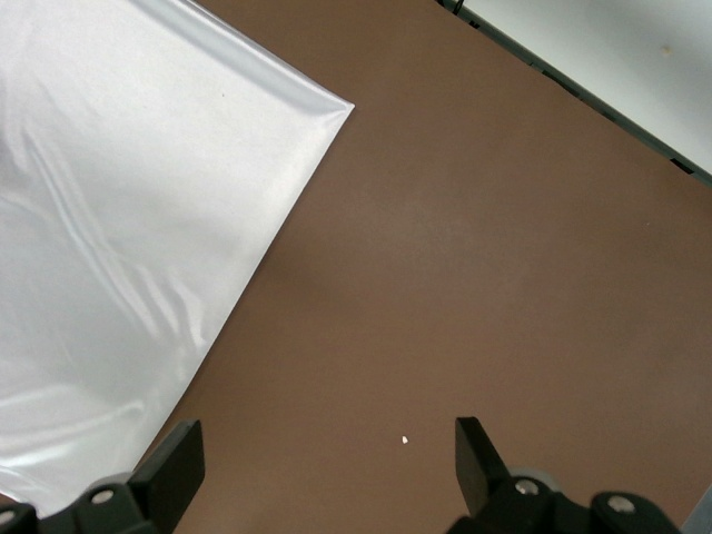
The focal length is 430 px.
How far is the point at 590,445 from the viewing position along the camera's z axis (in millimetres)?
624

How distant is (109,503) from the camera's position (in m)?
0.10

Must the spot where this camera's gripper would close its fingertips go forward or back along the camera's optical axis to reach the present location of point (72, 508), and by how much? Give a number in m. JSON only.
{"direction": "back", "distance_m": 0.063}

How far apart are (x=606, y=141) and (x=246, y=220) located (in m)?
0.50

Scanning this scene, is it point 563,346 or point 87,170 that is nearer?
point 87,170

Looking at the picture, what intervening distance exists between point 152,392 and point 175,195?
10.51 inches

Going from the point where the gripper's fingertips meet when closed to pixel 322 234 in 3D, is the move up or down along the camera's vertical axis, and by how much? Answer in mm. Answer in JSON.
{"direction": "up", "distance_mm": 106}

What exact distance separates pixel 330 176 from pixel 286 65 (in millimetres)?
154

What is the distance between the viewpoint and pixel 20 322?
0.56 meters

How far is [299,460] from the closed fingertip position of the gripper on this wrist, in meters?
0.49

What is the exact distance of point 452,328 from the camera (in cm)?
59.9

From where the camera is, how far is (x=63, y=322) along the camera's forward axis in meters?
0.57

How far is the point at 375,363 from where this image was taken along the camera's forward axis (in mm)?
596

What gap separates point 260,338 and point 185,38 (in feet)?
1.32

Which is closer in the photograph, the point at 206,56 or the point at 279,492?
the point at 206,56

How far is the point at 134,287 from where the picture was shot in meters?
0.57

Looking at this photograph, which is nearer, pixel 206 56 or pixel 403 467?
pixel 206 56

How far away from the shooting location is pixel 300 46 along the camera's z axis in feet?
1.83

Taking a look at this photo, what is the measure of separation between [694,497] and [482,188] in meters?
0.56

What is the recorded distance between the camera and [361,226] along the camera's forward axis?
22.88 inches

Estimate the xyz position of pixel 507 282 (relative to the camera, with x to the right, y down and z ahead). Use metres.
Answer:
(0.208, 0.018, 0.598)

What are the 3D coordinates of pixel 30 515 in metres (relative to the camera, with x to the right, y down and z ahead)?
(-0.076, 0.057, 0.100)

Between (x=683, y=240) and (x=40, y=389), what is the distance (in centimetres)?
91.2

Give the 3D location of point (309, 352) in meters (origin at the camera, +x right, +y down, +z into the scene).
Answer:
(-0.067, 0.114, 0.590)

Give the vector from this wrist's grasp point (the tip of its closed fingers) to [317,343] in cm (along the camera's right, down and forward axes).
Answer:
(-4.5, 4.2, 42.6)
